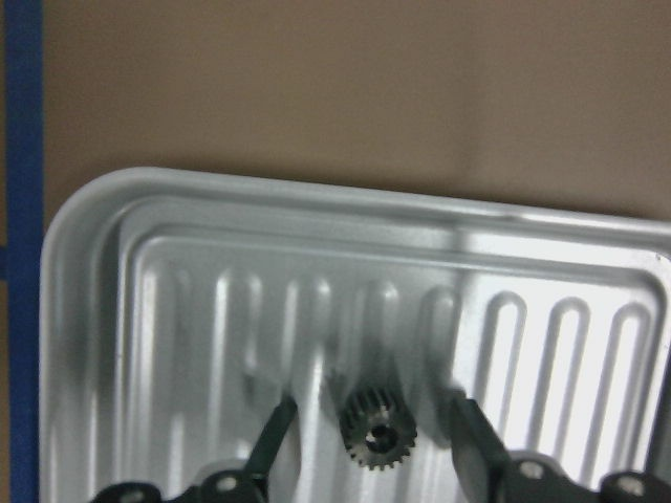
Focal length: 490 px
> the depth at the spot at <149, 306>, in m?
The depth is 0.146 m.
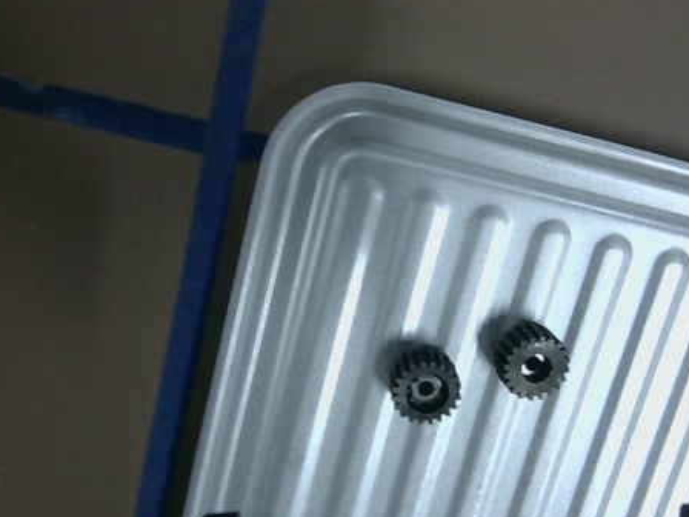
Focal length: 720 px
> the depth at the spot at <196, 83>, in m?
The depth is 0.218 m.
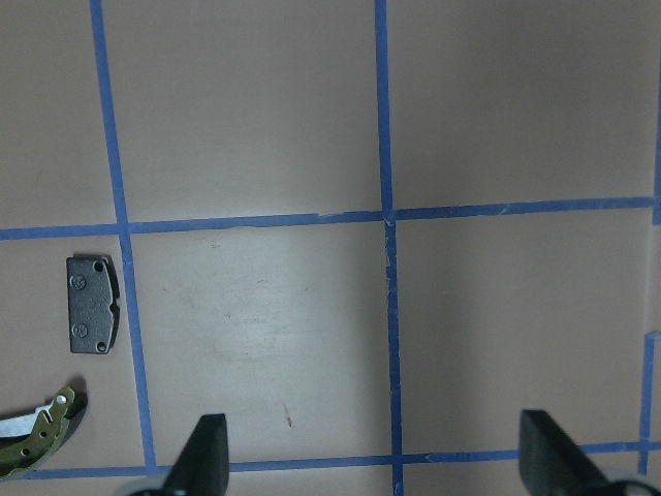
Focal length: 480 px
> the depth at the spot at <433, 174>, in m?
The depth is 0.424 m.
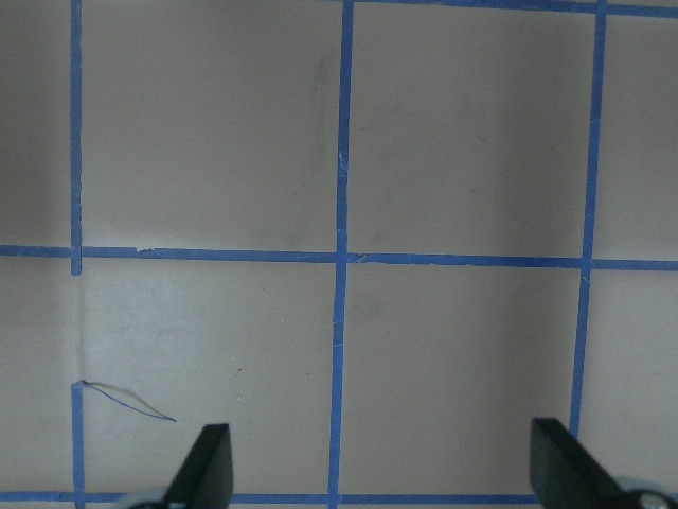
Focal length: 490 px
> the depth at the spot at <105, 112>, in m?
The depth is 0.448 m.
